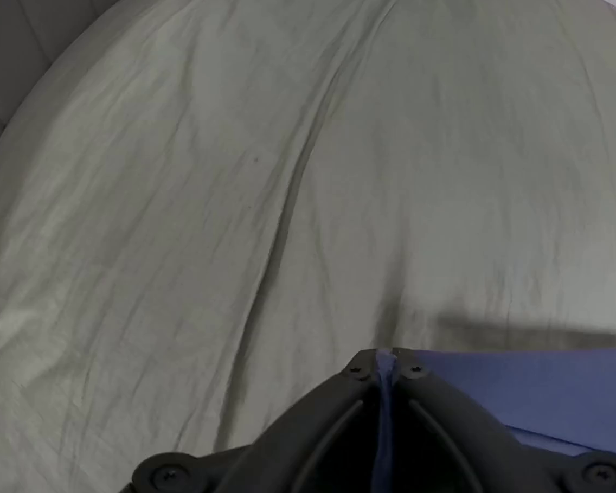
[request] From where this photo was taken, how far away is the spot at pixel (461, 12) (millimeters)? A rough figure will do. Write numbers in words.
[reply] Two hundred eighty-seven millimetres.
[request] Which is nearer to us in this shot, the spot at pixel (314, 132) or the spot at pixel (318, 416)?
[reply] The spot at pixel (318, 416).
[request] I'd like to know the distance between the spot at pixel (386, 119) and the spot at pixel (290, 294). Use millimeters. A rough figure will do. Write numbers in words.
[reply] One hundred fifty-one millimetres.
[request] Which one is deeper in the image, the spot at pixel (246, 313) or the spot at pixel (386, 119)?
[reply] The spot at pixel (386, 119).
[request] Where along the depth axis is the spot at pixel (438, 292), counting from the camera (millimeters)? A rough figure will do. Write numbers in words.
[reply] One hundred sixty-nine millimetres.
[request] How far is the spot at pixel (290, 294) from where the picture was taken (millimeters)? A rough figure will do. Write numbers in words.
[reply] One hundred eighty millimetres.
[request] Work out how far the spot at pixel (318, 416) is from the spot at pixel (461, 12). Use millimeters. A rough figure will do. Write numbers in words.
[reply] Four hundred fifty millimetres.
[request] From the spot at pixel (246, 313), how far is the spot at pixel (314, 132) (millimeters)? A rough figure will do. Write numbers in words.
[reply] One hundred thirty-seven millimetres.
